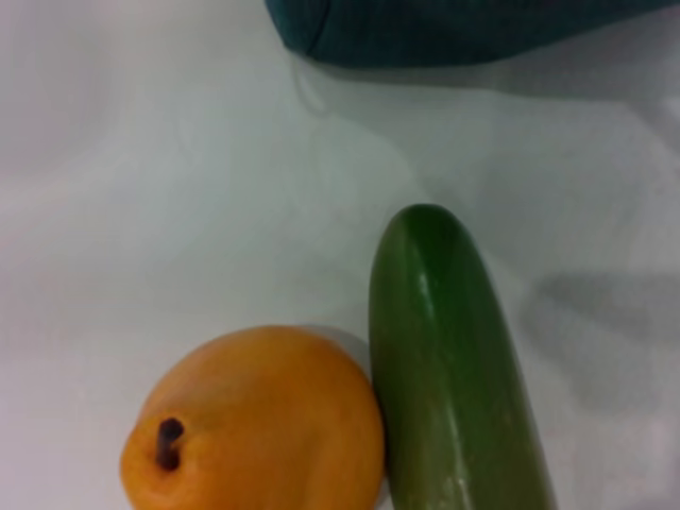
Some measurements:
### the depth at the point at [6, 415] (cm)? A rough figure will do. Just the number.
23

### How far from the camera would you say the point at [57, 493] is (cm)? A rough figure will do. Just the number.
22

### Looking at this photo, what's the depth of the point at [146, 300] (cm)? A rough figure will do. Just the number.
23

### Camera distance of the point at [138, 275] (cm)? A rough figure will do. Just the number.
24

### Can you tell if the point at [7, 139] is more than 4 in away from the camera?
yes

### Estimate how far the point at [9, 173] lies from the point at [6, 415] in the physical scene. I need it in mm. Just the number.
89

